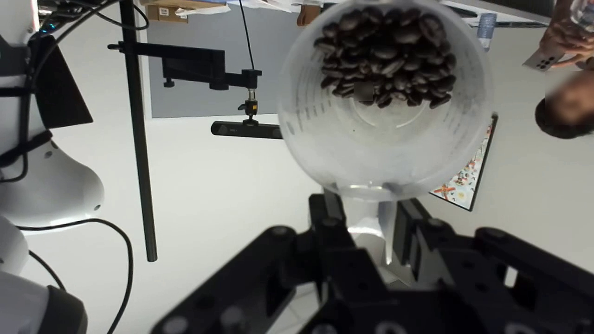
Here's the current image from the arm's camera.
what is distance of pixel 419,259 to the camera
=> About 116 millimetres
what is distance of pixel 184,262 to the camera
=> About 2253 millimetres
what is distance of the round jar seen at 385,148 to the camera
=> About 195 millimetres
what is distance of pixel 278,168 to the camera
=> About 2414 millimetres
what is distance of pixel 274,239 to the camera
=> About 116 millimetres
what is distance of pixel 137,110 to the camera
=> About 689 millimetres
